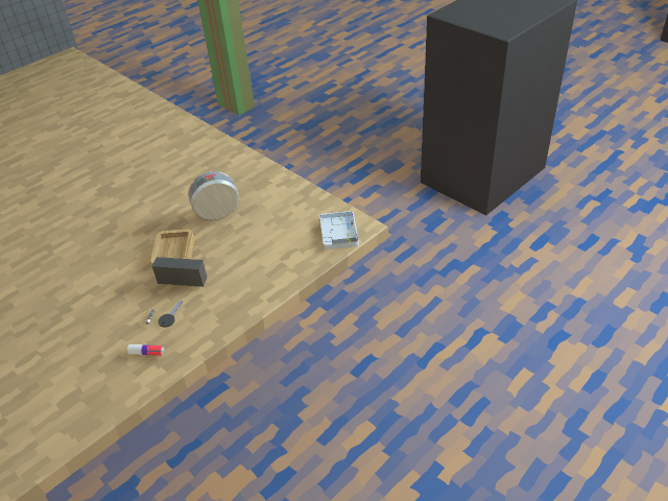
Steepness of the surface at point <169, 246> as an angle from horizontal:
0°
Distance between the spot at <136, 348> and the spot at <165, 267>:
14 cm
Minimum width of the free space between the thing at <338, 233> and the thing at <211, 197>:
15 cm
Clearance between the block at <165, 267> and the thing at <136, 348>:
13 cm
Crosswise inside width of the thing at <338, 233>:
6 cm
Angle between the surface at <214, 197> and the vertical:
0°
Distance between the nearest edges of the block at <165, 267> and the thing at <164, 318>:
3 cm
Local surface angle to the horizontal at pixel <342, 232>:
0°
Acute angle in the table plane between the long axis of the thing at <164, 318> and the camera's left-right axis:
75°
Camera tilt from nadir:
48°
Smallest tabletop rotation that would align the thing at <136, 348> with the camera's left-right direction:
5°
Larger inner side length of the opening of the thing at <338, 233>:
8 cm
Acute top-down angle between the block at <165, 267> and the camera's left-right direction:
8°
